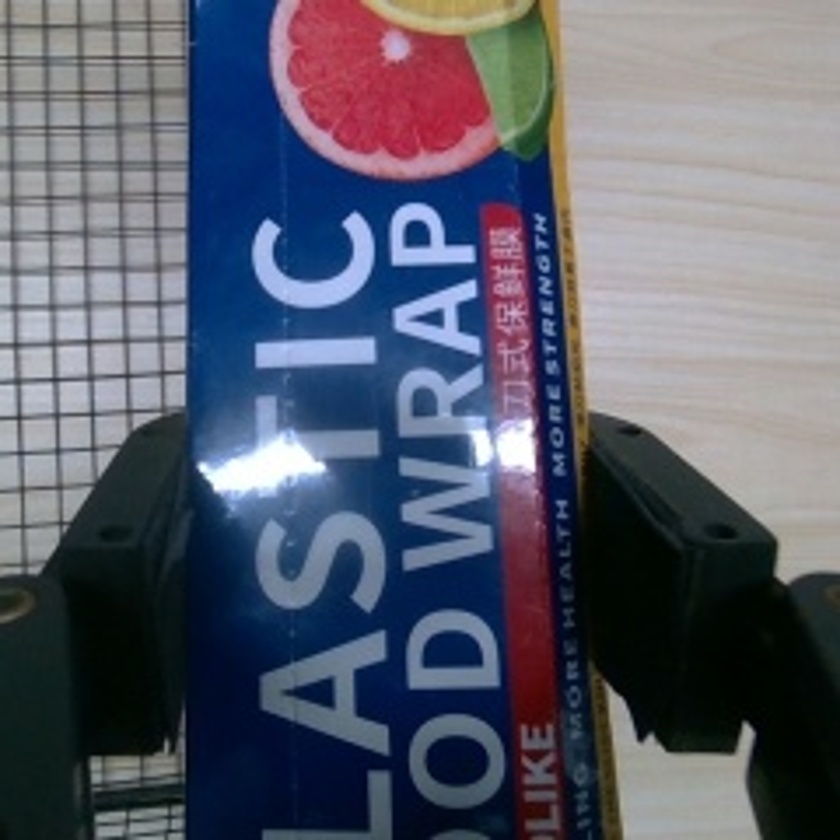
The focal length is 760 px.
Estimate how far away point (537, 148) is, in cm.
8.1
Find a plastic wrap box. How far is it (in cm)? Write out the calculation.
Location: (383, 351)
Edge pixels: (187, 420), (568, 420)
Size in pixels = 568 - 187 = 381 px
Physical size ≈ 3.9 cm
Distance from the camera = focal length × physical size / size in pixels = 760 × 3.9 / 381 = 7.8 cm
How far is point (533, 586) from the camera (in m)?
0.074
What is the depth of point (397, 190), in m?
0.080
